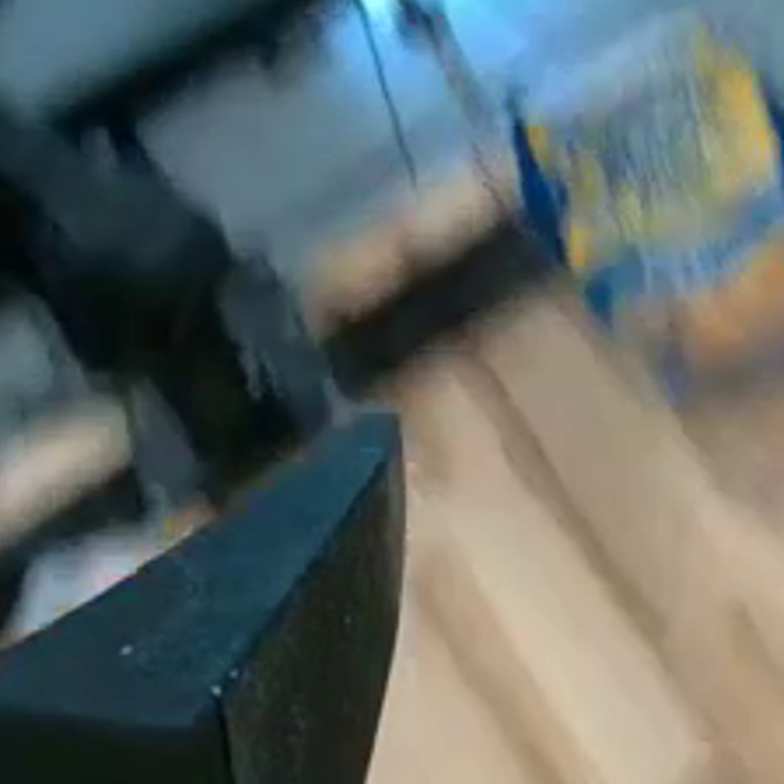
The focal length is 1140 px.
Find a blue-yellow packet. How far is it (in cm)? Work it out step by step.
Pixel: (680, 218)
Endpoints: (600, 68), (761, 362)
Apparent size = √((761 − 600)² + (362 − 68)²) = 335 px
Real size ≈ 17.7 cm
Depth = focal length × real size / apparent size = 1140 × 17.7 / 335 = 60.2 cm
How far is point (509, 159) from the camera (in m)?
0.631
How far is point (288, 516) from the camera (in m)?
0.080
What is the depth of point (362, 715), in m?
0.088
